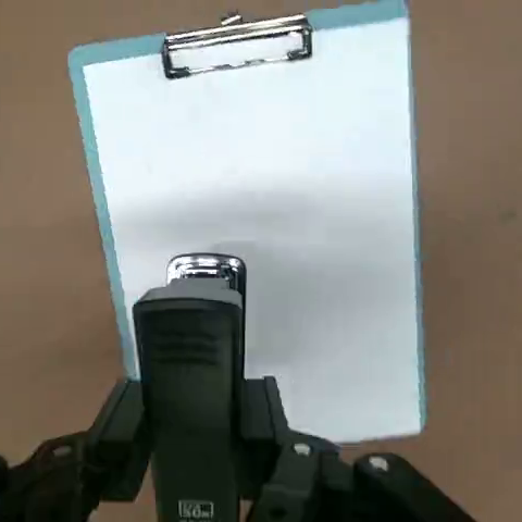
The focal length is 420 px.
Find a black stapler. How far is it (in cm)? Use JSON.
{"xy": [188, 375], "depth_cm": 12.2}
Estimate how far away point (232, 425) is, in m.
0.13
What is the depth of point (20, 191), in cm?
29.4
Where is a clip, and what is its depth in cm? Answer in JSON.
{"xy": [237, 46], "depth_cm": 27.0}
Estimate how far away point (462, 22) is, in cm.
26.9
